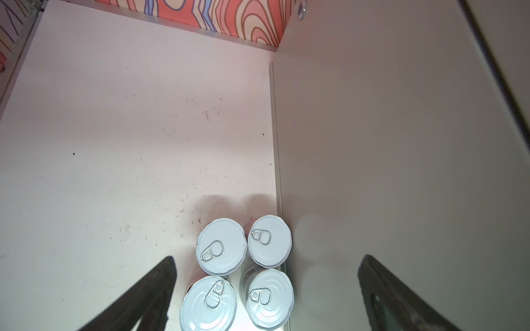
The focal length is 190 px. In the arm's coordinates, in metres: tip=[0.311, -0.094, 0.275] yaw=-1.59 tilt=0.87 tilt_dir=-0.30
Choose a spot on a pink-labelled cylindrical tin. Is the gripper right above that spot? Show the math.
Pink-labelled cylindrical tin: at (267, 232)
Spot straight below the gripper: (222, 249)
Error right in the image ≈ 0.071 m
Error up in the image ≈ 0.021 m
Image right, in the arm's axes = (cos(yaw), sin(yaw)) = (cos(-1.59), sin(-1.59)) = (-0.019, -1.000)
Image up, in the arm's axes = (-sin(yaw), cos(yaw)) = (1.000, -0.019)
Move = error right × image right + error up × image up = 0.071 × (-0.019, -1.000) + 0.021 × (1.000, -0.019) = (0.020, -0.071) m
Goal = tip + move = (0.311, -0.094) + (0.020, -0.071) = (0.331, -0.165) m
Length of the move = √(0.020² + (-0.071)²) = 0.074 m
Lined up (within 0.02 m)? 0.074 ≥ 0.02, so no
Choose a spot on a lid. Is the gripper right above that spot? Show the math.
Lid: at (221, 243)
Spot straight below the gripper: (222, 249)
Error right in the image ≈ -0.002 m
Error up in the image ≈ 0.008 m
Image right, in the arm's axes = (cos(yaw), sin(yaw)) = (cos(-1.59), sin(-1.59)) = (-0.019, -1.000)
Image up, in the arm's axes = (-sin(yaw), cos(yaw)) = (1.000, -0.019)
Move = error right × image right + error up × image up = -0.002 × (-0.019, -1.000) + 0.008 × (1.000, -0.019) = (0.008, 0.002) m
Goal = tip + move = (0.311, -0.094) + (0.008, 0.002) = (0.319, -0.092) m
Length of the move = √(0.008² + 0.002²) = 0.008 m
Lined up (within 0.02 m)? 0.008 < 0.02, so yes
